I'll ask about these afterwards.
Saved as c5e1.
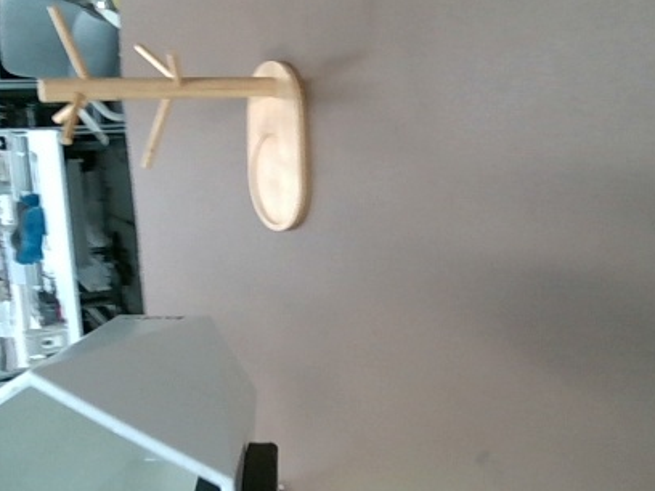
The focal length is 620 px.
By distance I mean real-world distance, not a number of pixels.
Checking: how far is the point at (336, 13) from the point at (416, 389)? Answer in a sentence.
A string stretched from the point at (336, 13) to the point at (416, 389) would measure 413 millimeters.
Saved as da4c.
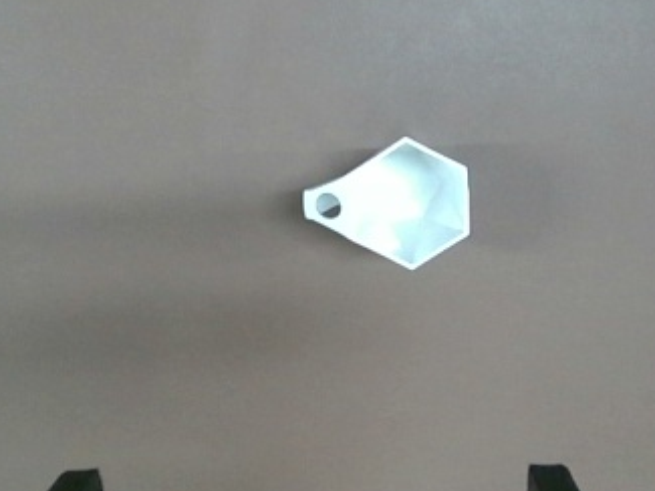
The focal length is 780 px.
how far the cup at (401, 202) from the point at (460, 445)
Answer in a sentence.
The estimated distance from the point at (460, 445) to the cup at (401, 202) is 218 millimeters.
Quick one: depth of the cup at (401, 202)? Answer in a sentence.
The distance between the lens and the cup at (401, 202) is 560 millimeters.
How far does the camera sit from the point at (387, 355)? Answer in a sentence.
The camera depth at the point at (387, 355) is 629 millimeters.
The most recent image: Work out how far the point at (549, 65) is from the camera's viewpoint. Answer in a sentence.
The point at (549, 65) has a depth from the camera of 573 millimeters.
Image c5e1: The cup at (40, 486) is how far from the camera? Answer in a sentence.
By my estimate, the cup at (40, 486) is 172 millimeters from the camera.
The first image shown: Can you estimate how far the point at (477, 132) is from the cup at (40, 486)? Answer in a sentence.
Going straight from the cup at (40, 486) to the point at (477, 132) covers 452 millimeters.
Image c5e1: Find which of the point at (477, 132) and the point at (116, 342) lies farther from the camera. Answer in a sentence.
Given the point at (477, 132) and the point at (116, 342), the farther one from the lens is the point at (477, 132).
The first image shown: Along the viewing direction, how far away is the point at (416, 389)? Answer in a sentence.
The estimated depth of the point at (416, 389) from the camera is 657 millimeters.
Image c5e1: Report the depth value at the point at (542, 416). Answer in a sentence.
Seen from the camera, the point at (542, 416) lies at a depth of 523 millimeters.
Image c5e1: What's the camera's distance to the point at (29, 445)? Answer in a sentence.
The range from the camera to the point at (29, 445) is 168 millimeters.
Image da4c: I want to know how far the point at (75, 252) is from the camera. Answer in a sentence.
Measured from the camera, the point at (75, 252) is 626 millimeters away.
